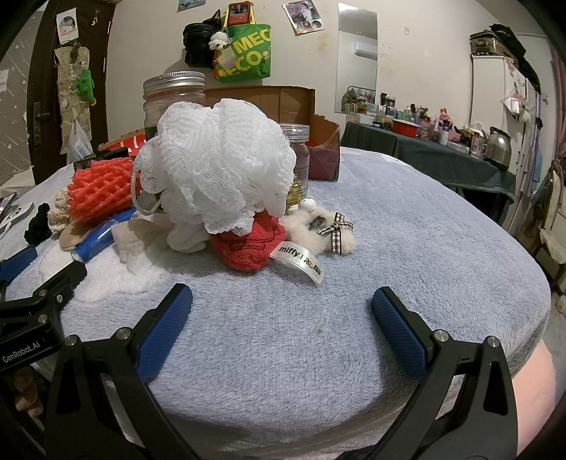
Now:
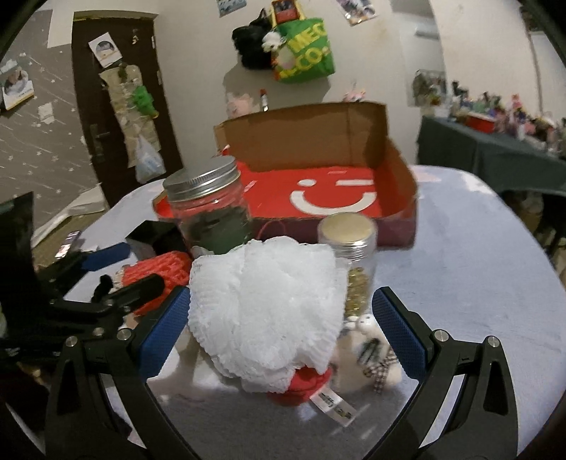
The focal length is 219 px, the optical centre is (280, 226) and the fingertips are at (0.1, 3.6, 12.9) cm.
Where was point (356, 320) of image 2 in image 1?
[298, 204]
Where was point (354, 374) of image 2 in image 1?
[308, 238]
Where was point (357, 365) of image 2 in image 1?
[309, 230]
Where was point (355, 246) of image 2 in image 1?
[294, 130]
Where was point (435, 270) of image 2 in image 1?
[361, 193]
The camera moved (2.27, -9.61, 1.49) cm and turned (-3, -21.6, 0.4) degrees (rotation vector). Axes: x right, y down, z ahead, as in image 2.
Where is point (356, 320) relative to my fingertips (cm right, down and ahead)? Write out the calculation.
In image 1: (298, 204)
Lens distortion: too large to triangulate
Estimated depth ≈ 14.4 cm
Right of the camera ≈ 5.6 cm
Down from the camera ≈ 7.0 cm
Offset = (right, down, depth) − fingertips = (5.6, 7.0, 14.4) − (0.1, 3.6, 12.9) = (5.5, 3.4, 1.5) cm
Between the fingers? no
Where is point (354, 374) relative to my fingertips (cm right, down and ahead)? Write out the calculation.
In image 1: (308, 238)
Lens distortion: too large to triangulate
Estimated depth ≈ 11.3 cm
Right of the camera ≈ 4.8 cm
Down from the camera ≈ 9.7 cm
Offset = (right, down, depth) − fingertips = (4.8, 9.7, 11.3) − (0.1, 3.6, 12.9) = (4.7, 6.1, -1.6) cm
Between the fingers? no
